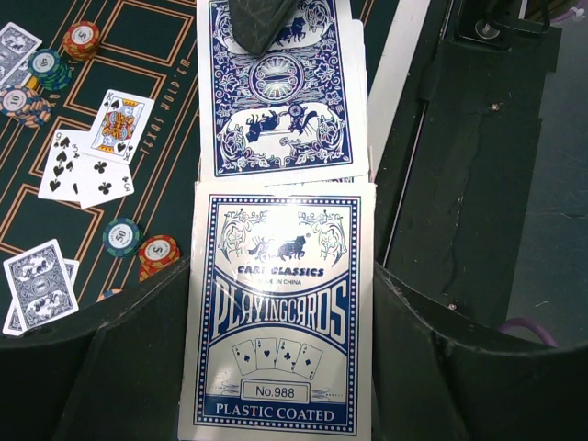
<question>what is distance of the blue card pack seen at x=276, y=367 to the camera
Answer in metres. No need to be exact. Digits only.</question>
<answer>0.12</answer>
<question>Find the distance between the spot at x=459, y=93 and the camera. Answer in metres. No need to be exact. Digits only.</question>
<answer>0.43</answer>
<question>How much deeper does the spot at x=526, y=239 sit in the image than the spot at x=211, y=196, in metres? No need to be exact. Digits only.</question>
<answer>0.26</answer>
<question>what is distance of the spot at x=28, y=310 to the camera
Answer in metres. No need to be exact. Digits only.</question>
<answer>0.39</answer>
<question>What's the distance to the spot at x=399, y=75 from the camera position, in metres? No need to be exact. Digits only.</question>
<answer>0.44</answer>
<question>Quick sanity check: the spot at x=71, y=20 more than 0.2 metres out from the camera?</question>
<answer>yes</answer>
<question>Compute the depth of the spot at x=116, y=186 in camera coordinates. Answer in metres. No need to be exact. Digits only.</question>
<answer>0.42</answer>
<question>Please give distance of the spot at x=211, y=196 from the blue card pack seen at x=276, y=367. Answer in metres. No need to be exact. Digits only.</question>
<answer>0.06</answer>
